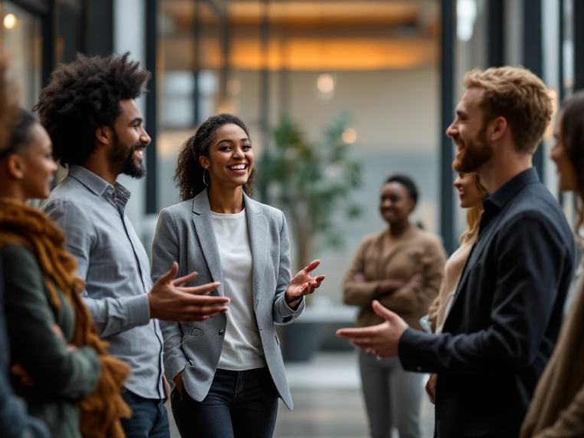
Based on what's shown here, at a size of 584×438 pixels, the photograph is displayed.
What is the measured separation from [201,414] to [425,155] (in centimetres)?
889

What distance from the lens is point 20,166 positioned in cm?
190

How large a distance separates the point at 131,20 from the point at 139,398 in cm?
544

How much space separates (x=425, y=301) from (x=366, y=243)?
2.00 feet

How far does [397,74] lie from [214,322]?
8.99m

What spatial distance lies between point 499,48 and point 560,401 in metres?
6.30

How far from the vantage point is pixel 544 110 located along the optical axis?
226 centimetres

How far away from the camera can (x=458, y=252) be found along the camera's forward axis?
332 centimetres

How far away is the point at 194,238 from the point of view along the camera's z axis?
3052mm

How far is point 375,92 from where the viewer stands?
11528 millimetres

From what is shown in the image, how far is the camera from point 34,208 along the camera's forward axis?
6.19 feet

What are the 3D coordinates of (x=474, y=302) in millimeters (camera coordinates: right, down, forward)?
(462, 210, 2169)

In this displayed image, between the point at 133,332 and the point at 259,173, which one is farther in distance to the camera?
the point at 259,173

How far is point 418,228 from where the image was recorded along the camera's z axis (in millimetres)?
5283

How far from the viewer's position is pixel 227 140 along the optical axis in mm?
3147

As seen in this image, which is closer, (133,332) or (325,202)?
(133,332)

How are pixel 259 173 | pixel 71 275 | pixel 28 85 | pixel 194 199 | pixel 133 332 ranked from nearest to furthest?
pixel 71 275, pixel 133 332, pixel 194 199, pixel 28 85, pixel 259 173

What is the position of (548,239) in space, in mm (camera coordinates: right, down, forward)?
(618, 49, 2067)

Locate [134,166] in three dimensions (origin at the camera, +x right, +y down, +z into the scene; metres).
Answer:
(-0.48, -0.16, 2.61)

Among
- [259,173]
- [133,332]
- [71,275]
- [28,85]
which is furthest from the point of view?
[259,173]

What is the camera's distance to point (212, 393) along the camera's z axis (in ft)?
9.57

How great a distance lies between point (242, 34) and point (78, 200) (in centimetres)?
962

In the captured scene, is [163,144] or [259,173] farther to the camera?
[259,173]
